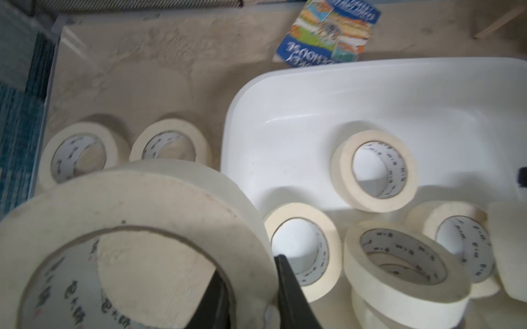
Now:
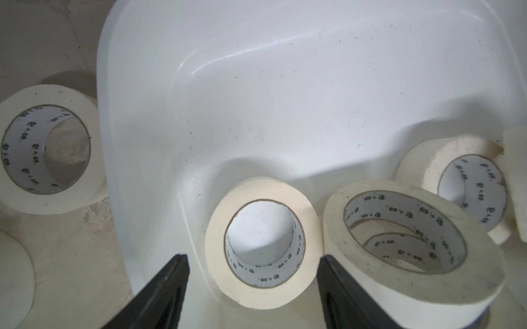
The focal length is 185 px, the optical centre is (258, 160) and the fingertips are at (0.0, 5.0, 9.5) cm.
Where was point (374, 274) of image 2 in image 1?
[380, 277]
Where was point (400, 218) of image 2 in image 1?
[404, 254]
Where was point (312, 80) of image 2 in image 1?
[344, 143]
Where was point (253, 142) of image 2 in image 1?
[296, 178]
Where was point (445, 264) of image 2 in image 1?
[432, 282]
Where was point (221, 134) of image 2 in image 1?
[274, 168]
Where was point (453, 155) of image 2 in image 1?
[448, 214]
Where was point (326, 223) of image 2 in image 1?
[347, 243]
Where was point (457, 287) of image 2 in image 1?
[437, 293]
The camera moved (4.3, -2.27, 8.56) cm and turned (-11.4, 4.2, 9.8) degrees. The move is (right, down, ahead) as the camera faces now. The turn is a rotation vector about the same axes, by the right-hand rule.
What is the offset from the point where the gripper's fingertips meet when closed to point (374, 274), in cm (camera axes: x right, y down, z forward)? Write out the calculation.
In image 1: (380, 277)
Lens distortion: small
With the camera's turn undone = (380, 277) rotated by (11.4, -4.2, -9.8) degrees = (365, 209)
Parallax in y = 209 - 274 = -65 px
Pixels from centre = 209 - 160 = 49 px
Depth = (focal length * move down - pixels from centre * move ahead) / parallax = (185 * (-2.27) - 49 * 8.56) / (-65) = (-419.95 - 419.44) / (-65) = -839.39 / (-65) = 12.9 cm
Right of the camera: about 8.2 cm
Down from the camera: about 7.5 cm
From the fingertips = (right, down, depth) - fingertips = (8.2, 7.5, 12.9) - (0.0, 5.0, 9.5) = (8.2, 2.5, 3.4) cm
Between the fingers? no
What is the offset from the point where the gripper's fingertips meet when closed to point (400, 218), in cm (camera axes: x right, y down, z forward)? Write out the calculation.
In image 1: (404, 254)
Lens distortion: small, but non-square pixels can throw off triangulation
Estimated depth: about 18.7 cm
Right of the camera: about 14.5 cm
Down from the camera: about 5.5 cm
From the fingertips = (right, down, depth) - fingertips = (14.5, 5.5, 18.7) - (0.0, 5.0, 9.5) = (14.5, 0.5, 9.2) cm
Between the fingers? no
